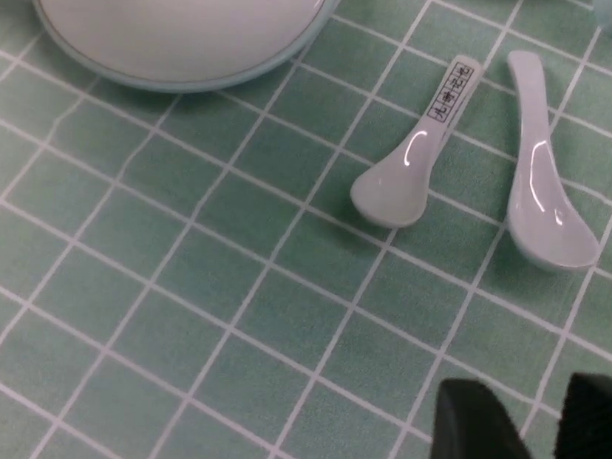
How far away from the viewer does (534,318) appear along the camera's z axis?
1.113 ft

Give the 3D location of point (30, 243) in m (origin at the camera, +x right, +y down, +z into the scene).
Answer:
(-0.145, 0.007, 0.349)

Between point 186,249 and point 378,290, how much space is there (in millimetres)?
102

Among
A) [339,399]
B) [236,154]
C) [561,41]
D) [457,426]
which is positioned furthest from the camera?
[561,41]

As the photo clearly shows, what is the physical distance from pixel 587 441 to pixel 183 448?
24.0cm

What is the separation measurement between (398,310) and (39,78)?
24.4 centimetres

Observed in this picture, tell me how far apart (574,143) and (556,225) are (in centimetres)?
6.2

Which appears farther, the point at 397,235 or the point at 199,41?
the point at 199,41

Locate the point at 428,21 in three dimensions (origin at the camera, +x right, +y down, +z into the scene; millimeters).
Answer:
(73, -125, 410)

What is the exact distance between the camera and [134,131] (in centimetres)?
37.6

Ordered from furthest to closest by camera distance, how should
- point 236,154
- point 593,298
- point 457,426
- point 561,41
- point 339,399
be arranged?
point 561,41 > point 236,154 > point 593,298 > point 339,399 > point 457,426

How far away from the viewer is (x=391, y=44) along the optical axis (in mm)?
403

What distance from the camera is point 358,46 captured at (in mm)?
402

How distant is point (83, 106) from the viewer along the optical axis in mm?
382

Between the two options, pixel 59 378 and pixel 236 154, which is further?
pixel 236 154

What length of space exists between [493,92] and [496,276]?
11.2 cm

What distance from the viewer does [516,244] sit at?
34.6 centimetres

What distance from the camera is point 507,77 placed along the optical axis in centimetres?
39.6

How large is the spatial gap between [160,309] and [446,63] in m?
0.216

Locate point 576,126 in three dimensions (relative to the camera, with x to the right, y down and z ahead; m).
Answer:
(0.150, -0.058, 0.384)

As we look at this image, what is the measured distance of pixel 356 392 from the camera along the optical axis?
322mm

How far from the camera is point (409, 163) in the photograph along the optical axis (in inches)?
14.21
